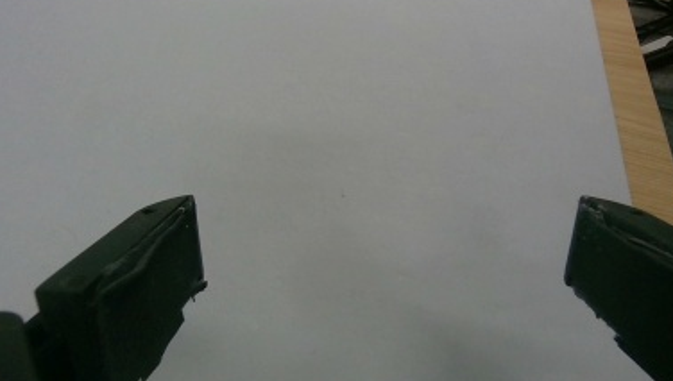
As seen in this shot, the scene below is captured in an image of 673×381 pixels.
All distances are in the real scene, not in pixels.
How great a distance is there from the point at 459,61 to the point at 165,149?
15.1cm

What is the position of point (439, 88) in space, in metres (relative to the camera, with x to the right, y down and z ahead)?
(0.051, -0.051, 0.191)

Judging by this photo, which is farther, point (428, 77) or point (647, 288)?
point (428, 77)

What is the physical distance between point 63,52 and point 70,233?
0.359 feet

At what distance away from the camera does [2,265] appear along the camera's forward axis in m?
0.139

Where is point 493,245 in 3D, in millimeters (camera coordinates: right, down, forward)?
(59, 21, 146)

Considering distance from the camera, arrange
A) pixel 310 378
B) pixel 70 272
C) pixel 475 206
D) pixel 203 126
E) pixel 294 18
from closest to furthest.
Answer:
pixel 70 272, pixel 310 378, pixel 475 206, pixel 203 126, pixel 294 18

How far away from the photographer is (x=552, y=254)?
144mm

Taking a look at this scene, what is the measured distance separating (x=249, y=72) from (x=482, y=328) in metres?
0.154

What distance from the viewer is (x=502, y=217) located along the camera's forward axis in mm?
152

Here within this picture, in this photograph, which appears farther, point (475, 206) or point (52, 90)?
point (52, 90)

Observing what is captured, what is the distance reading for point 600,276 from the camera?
0.081 metres

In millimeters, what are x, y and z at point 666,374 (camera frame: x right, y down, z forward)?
(59, 33, 67)

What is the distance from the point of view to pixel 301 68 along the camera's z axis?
197 millimetres

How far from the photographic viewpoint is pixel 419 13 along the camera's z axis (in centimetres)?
22.5

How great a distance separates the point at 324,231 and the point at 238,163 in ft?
0.158

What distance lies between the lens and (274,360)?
124mm

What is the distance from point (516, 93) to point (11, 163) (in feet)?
0.747

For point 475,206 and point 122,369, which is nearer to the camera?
point 122,369

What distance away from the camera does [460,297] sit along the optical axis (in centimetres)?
13.5

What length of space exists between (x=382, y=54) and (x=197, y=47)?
0.097m

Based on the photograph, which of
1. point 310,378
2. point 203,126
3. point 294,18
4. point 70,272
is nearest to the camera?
point 70,272

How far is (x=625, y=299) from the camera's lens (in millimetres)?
75
